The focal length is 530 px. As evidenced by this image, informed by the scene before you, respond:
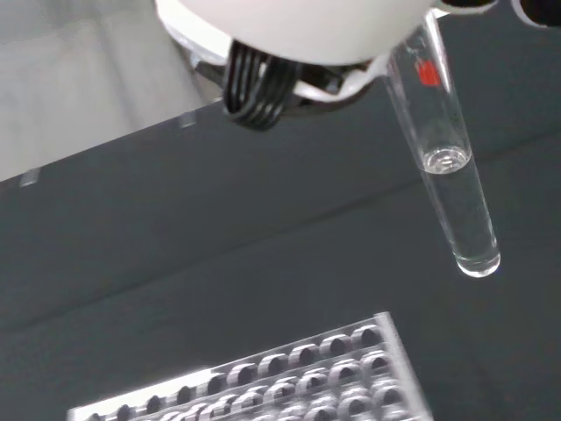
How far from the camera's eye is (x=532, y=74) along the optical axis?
0.666 meters

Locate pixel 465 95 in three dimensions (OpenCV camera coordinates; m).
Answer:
(0.228, -0.145, 0.672)

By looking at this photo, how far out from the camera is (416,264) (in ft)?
1.655

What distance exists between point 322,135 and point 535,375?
1.278 ft

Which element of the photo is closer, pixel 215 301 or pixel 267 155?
pixel 215 301

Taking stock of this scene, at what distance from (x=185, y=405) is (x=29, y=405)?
0.211 meters

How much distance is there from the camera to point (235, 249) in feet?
1.914

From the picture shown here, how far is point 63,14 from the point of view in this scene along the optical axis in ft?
4.192

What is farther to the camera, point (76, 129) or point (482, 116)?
point (76, 129)

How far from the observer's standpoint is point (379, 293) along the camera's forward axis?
49.2cm

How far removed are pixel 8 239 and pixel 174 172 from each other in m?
0.234

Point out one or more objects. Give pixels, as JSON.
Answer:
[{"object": "test tube", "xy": [445, 166]}]

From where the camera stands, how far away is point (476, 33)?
76.8 cm

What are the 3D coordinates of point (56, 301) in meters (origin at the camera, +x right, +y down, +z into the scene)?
(-0.252, 0.100, 0.601)

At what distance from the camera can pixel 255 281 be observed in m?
0.542

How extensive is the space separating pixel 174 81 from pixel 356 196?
0.782 meters

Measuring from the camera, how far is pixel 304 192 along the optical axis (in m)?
0.620

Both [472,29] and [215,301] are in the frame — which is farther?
[472,29]
